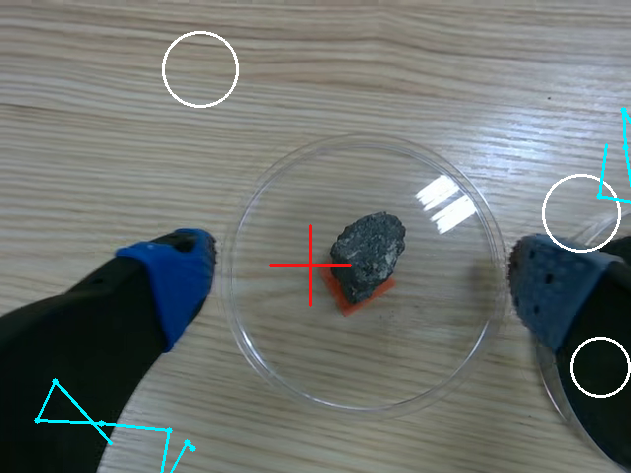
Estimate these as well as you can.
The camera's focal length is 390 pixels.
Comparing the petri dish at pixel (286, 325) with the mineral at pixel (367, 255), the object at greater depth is the petri dish.
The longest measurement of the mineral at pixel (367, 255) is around 2.8 cm.
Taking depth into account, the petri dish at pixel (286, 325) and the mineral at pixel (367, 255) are 4.2 cm apart.
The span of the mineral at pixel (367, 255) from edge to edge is 2.0 cm.
